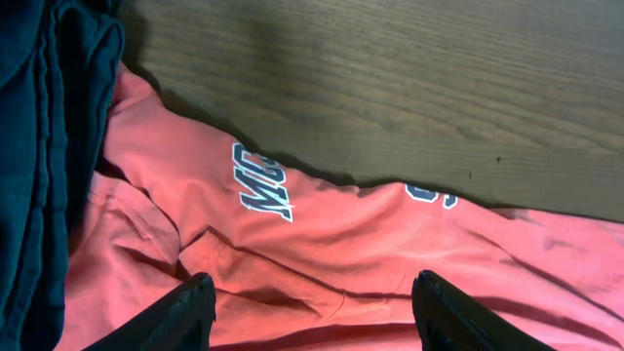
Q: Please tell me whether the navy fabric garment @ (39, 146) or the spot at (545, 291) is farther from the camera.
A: The spot at (545, 291) is the farther one.
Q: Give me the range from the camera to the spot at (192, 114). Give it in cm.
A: Roughly 25.6 cm from the viewpoint.
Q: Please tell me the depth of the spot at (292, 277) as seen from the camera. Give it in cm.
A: I'd estimate 25.0 cm.
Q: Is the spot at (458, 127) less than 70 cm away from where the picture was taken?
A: Yes
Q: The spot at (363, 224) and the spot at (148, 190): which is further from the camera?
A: the spot at (363, 224)
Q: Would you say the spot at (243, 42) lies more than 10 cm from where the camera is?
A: Yes
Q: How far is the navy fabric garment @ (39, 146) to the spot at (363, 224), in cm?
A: Looks like 21.7 cm.
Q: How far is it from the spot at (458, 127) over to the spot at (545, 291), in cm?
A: Straight line: 18.2 cm.
